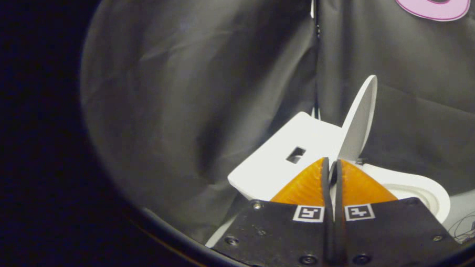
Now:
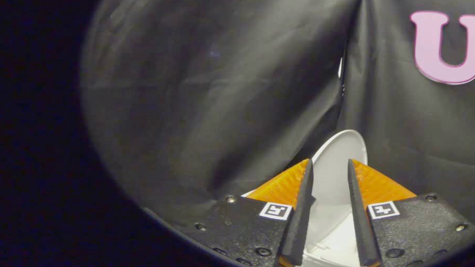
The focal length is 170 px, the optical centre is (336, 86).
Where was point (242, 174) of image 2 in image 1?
[227, 147]
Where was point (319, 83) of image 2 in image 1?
[290, 27]
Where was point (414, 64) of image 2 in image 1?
[395, 0]
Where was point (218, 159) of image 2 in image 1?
[199, 134]
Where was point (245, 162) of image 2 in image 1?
[227, 129]
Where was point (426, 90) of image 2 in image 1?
[410, 27]
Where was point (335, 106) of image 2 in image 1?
[311, 48]
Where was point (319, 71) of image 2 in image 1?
[288, 15]
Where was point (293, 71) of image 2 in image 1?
[258, 18]
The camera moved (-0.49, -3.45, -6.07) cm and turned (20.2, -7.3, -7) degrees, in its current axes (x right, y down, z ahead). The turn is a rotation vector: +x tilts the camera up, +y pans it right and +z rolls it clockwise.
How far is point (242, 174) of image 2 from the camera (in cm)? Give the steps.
In image 1: (227, 147)
Lens distortion: too large to triangulate
Depth by eye ≈ 44.1 cm
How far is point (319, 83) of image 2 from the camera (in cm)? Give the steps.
In image 1: (290, 27)
Lens distortion: too large to triangulate
Depth by eye ≈ 74.6 cm
